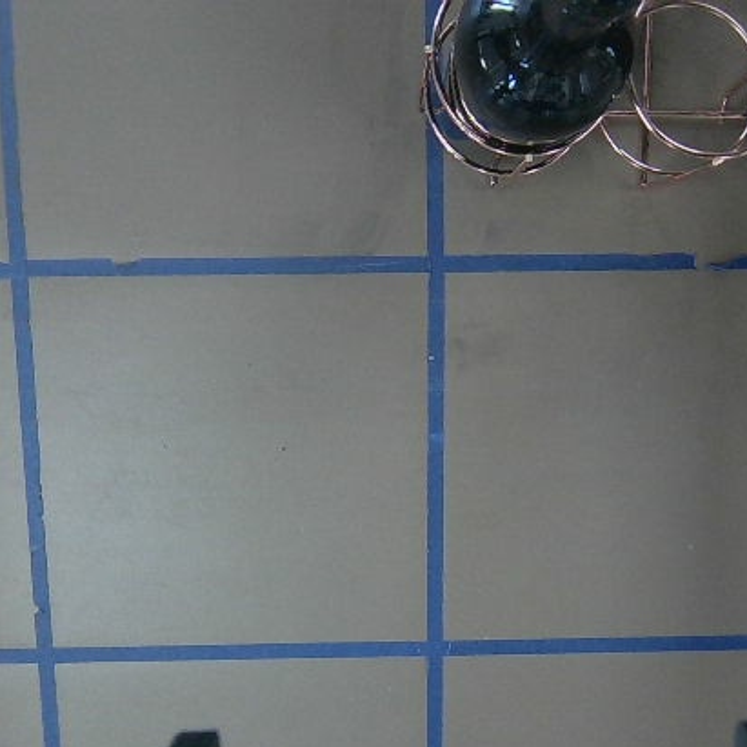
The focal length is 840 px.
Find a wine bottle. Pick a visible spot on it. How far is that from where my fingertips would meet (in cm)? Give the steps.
Where the fingertips would meet: at (473, 746), depth ≈ 16.0 cm
Wine bottle: at (540, 64), depth ≈ 30.8 cm
Forward = object depth − fingertip depth = 30.8 − 16.0 = 14.8 cm
Right of the fingertips ≈ 3.5 cm
Down from the fingertips ≈ -19.4 cm
Distance = √(forward² + right² + down²) = √(14.8² + 3.5² + (-19.4)²) = 24.7 cm
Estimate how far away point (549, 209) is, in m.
0.493
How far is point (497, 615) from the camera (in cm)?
53.3
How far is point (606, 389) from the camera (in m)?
0.511
